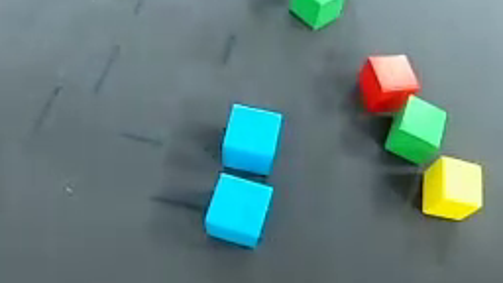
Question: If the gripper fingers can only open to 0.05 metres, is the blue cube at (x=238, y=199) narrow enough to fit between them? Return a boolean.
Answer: True

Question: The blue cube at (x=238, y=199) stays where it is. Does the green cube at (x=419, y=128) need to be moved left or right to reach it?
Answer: Left

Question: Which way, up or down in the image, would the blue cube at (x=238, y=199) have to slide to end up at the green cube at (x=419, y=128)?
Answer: Up

